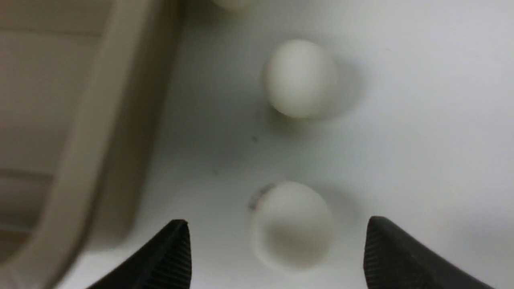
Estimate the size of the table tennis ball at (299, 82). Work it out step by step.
Physical span: about 4.1 cm
Edge pixels: (297, 40), (302, 118)
Apparent span = sqrt((302 - 297)^2 + (118 - 40)^2) = 78 px
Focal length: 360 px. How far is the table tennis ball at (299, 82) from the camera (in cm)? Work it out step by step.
Depth = focal length * physical span / apparent span = 360 * 4.1 / 78 = 18.9 cm
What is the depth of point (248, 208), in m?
0.196
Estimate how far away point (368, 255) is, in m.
0.114
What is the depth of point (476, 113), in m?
0.205
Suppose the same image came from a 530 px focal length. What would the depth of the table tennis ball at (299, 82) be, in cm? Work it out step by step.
Depth = focal length * physical span / apparent span = 530 * 4.1 / 78 = 27.9 cm
